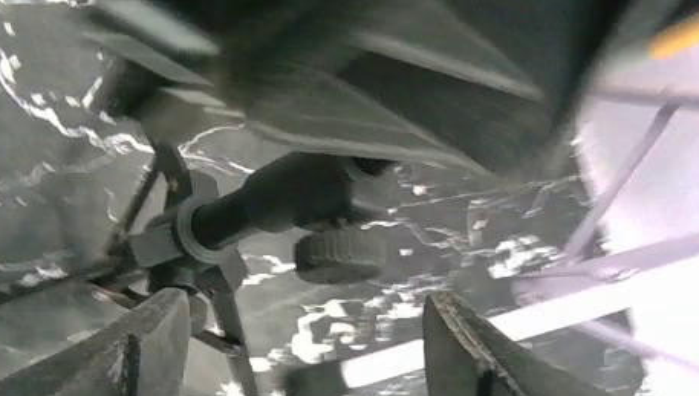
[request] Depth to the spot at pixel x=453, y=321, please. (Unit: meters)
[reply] The camera is 0.117m from the spot at pixel x=453, y=321.
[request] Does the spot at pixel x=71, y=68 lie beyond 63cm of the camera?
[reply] No
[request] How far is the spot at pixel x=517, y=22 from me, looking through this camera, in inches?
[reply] Maybe 3.8in.
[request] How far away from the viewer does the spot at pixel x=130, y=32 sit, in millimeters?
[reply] 61mm.
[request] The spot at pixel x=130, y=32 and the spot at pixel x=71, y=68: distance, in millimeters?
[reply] Straight line: 250mm.
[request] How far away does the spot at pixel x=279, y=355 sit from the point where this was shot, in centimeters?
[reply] 31.7cm, roughly.
